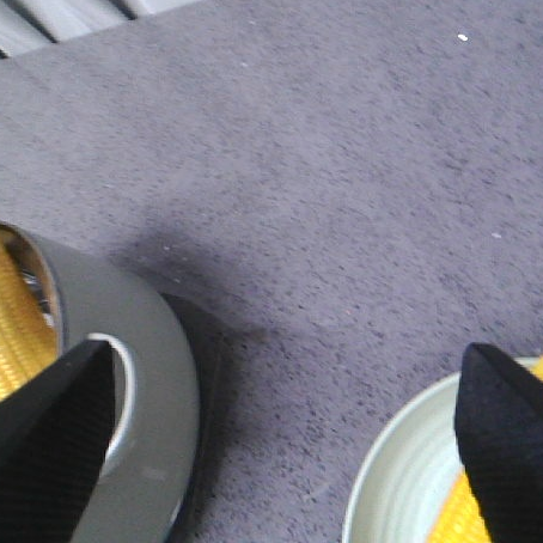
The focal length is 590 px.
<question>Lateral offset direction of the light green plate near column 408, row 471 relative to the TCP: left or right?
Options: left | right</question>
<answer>right</answer>
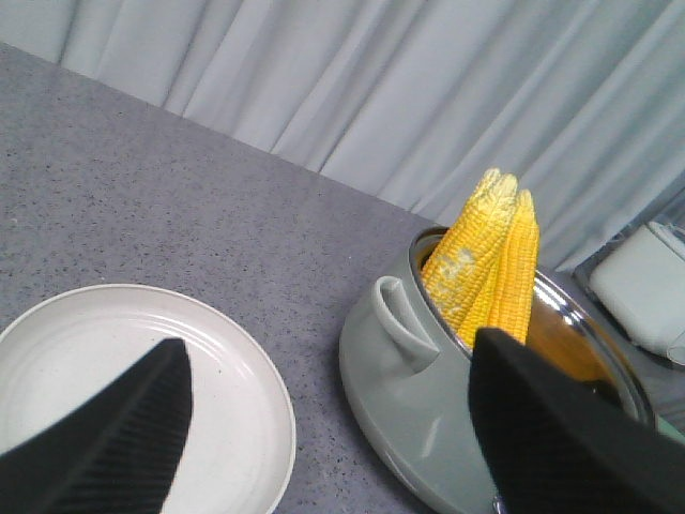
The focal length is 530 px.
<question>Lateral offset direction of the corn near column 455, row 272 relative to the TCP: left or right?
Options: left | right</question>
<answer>right</answer>
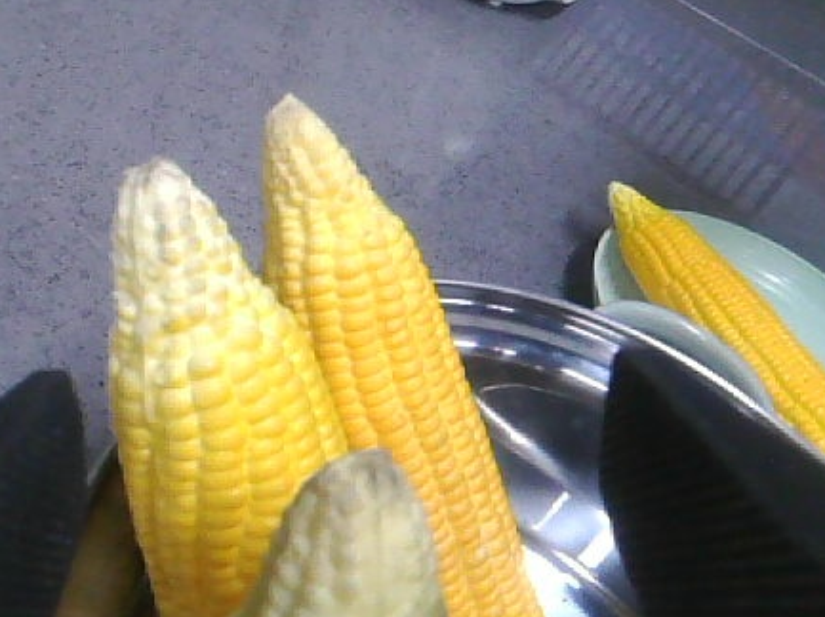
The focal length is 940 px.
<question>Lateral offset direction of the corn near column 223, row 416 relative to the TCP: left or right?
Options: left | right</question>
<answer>left</answer>
